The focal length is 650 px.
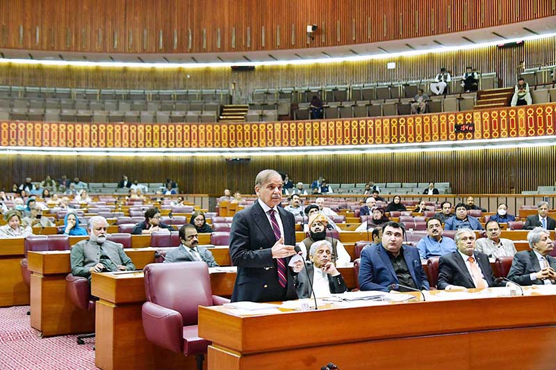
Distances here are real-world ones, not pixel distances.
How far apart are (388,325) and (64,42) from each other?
21.9m

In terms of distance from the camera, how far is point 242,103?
24828mm

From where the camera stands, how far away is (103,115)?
22438 millimetres

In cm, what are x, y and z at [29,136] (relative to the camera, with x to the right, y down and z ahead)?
(-832, -162, 2181)

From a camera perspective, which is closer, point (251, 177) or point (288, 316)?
point (288, 316)

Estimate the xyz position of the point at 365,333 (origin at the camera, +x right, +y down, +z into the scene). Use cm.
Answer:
(45, 75, 331)

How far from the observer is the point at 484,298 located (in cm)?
362

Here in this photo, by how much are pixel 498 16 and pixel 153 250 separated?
48.8 ft

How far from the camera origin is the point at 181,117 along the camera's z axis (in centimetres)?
2261

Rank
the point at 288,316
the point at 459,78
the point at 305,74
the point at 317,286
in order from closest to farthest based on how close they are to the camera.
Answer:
the point at 288,316 < the point at 317,286 < the point at 459,78 < the point at 305,74

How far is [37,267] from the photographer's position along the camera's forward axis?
6.09 meters

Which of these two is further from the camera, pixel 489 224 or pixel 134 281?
pixel 489 224

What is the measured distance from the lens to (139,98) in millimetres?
24203

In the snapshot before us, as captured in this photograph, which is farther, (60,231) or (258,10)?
(258,10)

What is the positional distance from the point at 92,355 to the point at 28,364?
0.51 metres

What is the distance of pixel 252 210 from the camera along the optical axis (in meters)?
3.80

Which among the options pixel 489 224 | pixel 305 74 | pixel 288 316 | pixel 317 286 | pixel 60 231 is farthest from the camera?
pixel 305 74

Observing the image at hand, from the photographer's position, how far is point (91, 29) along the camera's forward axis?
75.8 feet

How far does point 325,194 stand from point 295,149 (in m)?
3.16

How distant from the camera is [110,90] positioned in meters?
24.5

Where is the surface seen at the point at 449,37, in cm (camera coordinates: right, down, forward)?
(526, -451, 2000)

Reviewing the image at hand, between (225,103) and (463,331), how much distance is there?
840 inches

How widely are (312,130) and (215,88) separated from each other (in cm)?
553
